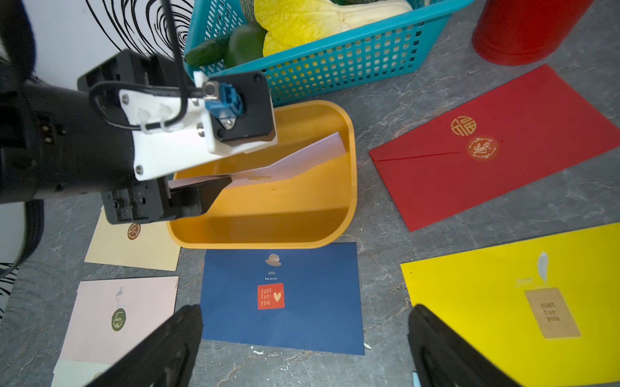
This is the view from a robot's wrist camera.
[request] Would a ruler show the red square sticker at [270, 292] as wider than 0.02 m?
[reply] yes
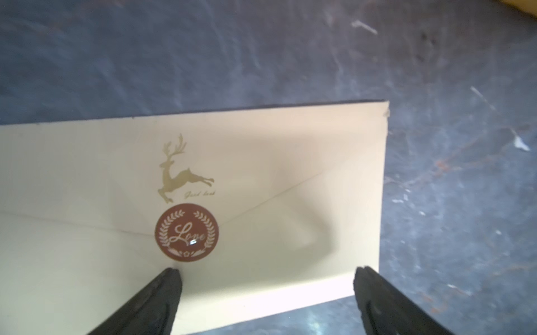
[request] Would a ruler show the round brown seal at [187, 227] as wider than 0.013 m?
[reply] yes
